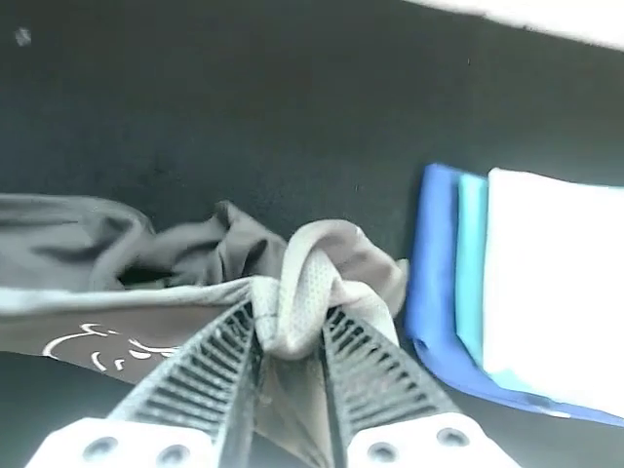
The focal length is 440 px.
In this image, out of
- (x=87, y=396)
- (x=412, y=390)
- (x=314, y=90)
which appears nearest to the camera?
(x=412, y=390)

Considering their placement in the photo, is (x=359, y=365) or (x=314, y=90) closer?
(x=359, y=365)

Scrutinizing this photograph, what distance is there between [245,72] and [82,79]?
0.129 meters

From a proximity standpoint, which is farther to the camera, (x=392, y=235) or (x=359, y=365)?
(x=392, y=235)

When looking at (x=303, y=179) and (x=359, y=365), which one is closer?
(x=359, y=365)

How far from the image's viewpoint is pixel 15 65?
1.161ft

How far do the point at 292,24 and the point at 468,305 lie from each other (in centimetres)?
27.3

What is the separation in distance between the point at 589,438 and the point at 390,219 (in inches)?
7.64

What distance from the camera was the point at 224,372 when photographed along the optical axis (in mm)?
96

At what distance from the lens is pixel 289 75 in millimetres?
369

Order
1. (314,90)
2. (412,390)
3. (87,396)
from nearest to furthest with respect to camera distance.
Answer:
(412,390), (87,396), (314,90)

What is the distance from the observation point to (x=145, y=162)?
1.097ft

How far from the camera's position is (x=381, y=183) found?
0.342 m

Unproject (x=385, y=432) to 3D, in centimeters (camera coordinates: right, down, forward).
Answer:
(1.4, 3.6, 7.7)

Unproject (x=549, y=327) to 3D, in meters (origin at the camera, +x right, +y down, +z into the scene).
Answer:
(0.162, 0.067, 0.297)

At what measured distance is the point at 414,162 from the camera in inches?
13.76

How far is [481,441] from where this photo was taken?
75mm

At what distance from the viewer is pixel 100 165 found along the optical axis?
1.086 ft

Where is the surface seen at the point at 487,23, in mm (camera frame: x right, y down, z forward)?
(163, -183, 400)

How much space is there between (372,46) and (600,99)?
201mm

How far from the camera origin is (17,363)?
284 mm

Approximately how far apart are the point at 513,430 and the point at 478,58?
0.297m

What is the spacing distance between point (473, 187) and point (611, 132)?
151 millimetres
